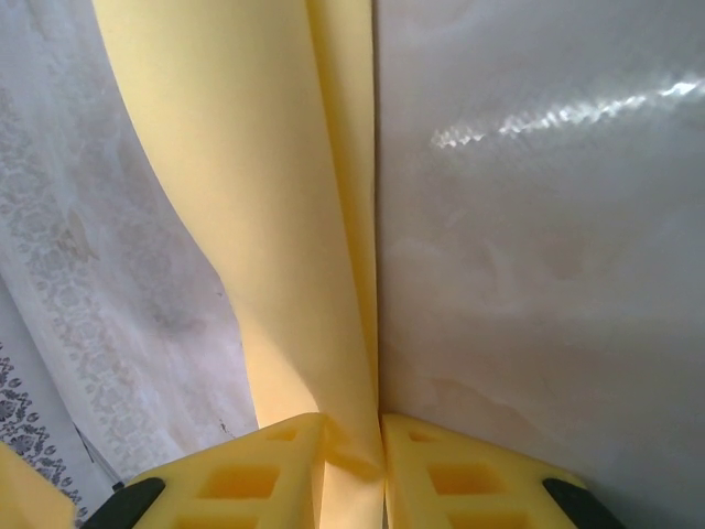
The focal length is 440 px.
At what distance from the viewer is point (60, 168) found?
0.193 m

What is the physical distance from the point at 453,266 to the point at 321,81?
0.121 ft

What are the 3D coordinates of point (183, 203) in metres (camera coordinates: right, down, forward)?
(-0.046, -0.018, 0.117)

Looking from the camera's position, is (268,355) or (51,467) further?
(51,467)

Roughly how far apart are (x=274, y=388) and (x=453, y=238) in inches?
2.92

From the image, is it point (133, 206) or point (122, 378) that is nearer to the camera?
point (133, 206)

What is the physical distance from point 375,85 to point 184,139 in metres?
0.059

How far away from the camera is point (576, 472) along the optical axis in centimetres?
6.5

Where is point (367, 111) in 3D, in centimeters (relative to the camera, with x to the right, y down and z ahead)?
(0.2, -2.4, 6.6)

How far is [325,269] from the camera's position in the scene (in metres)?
0.086

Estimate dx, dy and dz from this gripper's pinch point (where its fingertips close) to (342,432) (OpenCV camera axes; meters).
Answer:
(-0.003, 0.002, 0.006)

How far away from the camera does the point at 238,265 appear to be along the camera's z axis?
106 mm

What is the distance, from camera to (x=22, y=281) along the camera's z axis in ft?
1.437

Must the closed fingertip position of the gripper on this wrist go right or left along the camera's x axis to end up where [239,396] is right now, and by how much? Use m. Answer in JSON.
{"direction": "left", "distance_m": 0.039}

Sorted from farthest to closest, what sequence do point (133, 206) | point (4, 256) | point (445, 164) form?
point (4, 256)
point (133, 206)
point (445, 164)

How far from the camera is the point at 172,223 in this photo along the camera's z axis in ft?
0.429

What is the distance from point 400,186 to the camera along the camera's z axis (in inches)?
2.69

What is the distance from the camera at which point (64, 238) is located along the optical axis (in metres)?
0.238

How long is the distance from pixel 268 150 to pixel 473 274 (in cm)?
4.6

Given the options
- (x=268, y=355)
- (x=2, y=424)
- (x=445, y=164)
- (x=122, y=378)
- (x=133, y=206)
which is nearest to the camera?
(x=445, y=164)

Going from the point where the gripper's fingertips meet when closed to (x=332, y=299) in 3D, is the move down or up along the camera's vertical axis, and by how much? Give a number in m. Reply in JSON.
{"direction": "up", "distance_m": 0.029}

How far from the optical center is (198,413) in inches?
7.21

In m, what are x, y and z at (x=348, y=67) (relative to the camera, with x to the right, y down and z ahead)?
(-0.001, -0.030, 0.064)

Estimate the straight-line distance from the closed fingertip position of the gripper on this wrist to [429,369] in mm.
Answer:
26

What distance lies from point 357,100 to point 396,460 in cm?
5.8

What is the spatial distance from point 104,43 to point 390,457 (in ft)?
0.422

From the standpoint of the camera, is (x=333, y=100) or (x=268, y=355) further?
(x=268, y=355)
